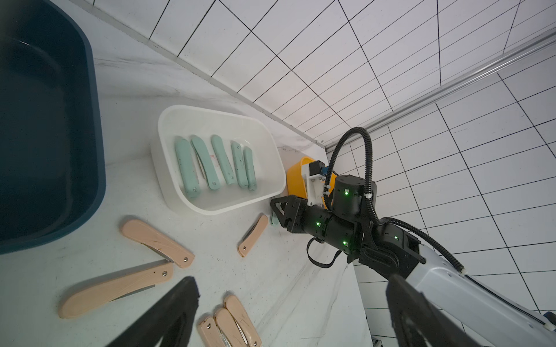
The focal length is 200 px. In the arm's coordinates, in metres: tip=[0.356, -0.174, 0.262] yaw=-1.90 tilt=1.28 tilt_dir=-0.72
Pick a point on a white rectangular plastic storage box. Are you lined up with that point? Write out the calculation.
White rectangular plastic storage box: pixel (184, 121)
Where the gripper would land if it went straight down: (118, 307)
Error right in the image ≈ -0.023 m, ignoring height (the point only appears right of the landing spot because of the viewpoint)
Error up in the image ≈ 0.243 m
Image right, in the arm's axes = (cos(yaw), sin(yaw)) = (cos(-1.90), sin(-1.90)) = (-0.323, -0.946)
Image up, in the arm's axes = (-sin(yaw), cos(yaw)) = (0.946, -0.323)
Move = error right × image right + error up × image up = -0.023 × (-0.323, -0.946) + 0.243 × (0.946, -0.323) = (0.237, -0.057) m
Target = tip + move = (0.356, -0.174) + (0.237, -0.057) = (0.593, -0.231) m
Length of the move = √(0.237² + (-0.057)²) = 0.244 m
Lined up (within 0.02 m)? 0.244 ≥ 0.02, so no
